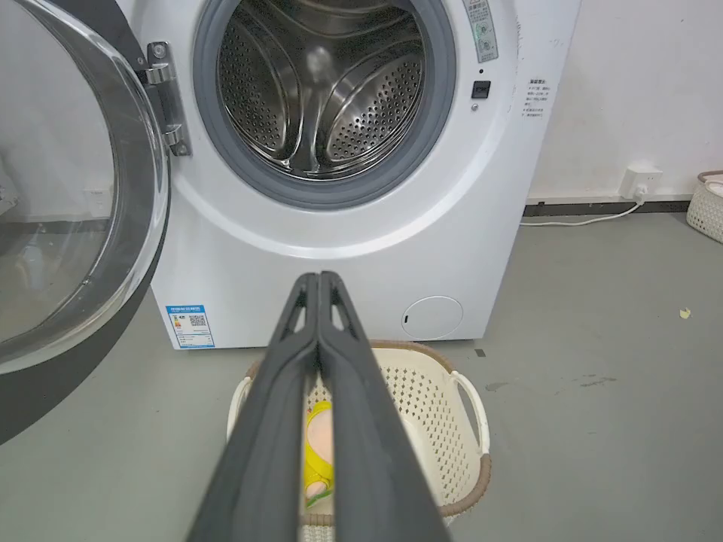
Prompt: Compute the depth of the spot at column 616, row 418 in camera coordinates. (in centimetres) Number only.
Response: 65.3

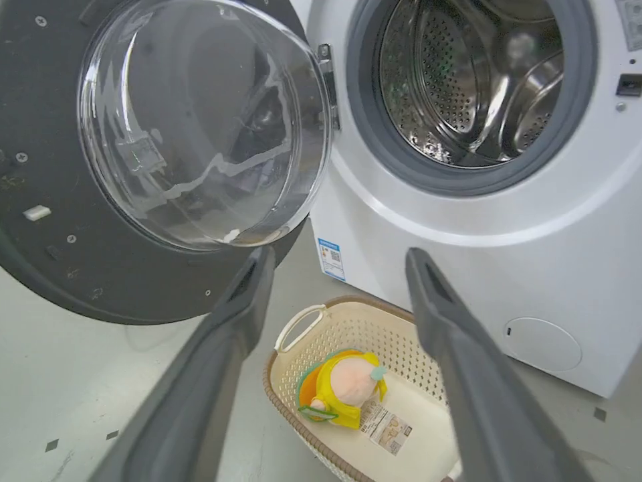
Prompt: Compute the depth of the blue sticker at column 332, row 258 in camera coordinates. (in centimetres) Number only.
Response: 79.9

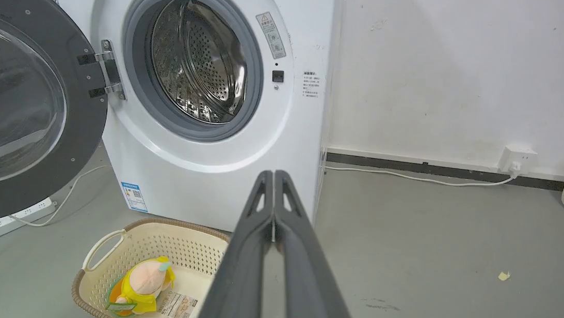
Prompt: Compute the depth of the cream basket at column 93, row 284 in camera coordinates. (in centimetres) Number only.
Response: 49.3

